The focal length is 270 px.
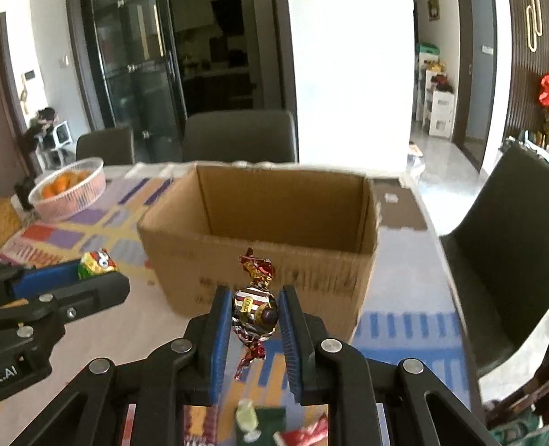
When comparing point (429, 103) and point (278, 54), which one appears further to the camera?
point (429, 103)

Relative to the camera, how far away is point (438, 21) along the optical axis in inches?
97.45

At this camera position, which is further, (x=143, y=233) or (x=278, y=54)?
(x=278, y=54)

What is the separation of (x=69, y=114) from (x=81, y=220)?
1.772 metres

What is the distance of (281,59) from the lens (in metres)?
1.193

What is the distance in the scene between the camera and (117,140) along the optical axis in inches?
32.89

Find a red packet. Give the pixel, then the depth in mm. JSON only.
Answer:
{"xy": [304, 438], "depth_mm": 191}

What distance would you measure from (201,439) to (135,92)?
6.447 feet

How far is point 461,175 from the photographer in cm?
213.7

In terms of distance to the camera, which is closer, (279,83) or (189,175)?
(189,175)

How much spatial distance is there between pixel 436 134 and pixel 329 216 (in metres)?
3.457

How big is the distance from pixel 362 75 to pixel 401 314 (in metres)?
1.184

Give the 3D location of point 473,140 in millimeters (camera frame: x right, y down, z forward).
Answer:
(2524, -1014, 2671)

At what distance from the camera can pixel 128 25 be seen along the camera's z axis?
1247 mm

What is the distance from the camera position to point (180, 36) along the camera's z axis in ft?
9.858

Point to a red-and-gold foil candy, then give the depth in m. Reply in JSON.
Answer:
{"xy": [255, 307], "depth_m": 0.113}

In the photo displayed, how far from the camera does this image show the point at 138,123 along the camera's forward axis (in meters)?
1.713

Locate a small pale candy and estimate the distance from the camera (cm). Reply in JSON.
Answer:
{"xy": [246, 420], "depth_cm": 21.1}

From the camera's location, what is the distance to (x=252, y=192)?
361mm

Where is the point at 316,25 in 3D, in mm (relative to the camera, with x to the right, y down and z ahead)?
(212, -916, 1030)
